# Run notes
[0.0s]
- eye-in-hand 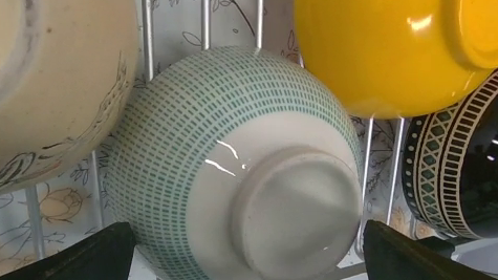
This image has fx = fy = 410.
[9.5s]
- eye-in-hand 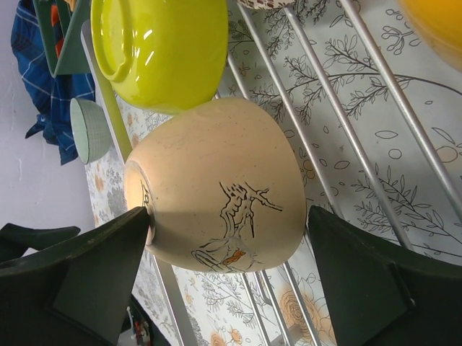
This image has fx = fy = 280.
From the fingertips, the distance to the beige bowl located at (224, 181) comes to 2.7 cm.
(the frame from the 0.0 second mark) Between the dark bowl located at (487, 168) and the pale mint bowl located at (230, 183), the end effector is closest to the pale mint bowl.
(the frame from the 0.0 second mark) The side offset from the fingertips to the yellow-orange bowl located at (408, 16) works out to 5.9 cm right.
